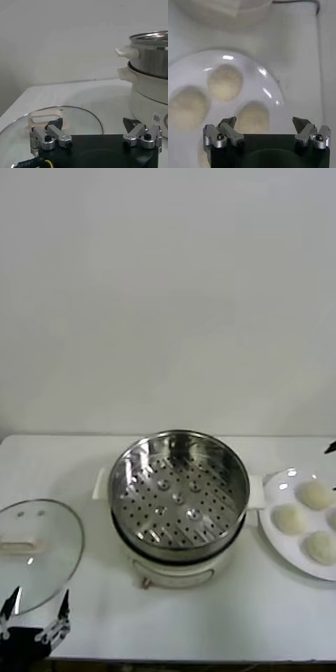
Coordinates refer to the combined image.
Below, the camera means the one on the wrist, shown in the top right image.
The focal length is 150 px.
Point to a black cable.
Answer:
[318, 7]

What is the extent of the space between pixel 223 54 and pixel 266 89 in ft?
0.43

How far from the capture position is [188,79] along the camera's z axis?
1.065ft

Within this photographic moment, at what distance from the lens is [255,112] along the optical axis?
0.36 metres

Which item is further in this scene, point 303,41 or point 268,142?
point 303,41

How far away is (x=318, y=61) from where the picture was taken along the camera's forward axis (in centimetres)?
42.5

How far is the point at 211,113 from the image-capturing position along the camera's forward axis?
0.34 metres

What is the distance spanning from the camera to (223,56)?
34.7 cm

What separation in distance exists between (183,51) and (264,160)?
308 millimetres

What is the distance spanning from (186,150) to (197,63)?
0.18m

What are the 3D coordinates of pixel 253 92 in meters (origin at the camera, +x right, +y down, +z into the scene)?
(0.004, 0.021, 0.360)

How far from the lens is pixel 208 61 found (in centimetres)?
33.5

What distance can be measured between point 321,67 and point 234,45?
9.99 inches

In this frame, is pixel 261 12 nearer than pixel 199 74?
No

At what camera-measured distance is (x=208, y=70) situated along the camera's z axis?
33.7cm

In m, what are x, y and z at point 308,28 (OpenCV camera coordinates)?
(0.167, -0.164, 0.432)

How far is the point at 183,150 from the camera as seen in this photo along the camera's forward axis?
31.2 centimetres

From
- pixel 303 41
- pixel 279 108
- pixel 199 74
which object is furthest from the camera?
pixel 303 41
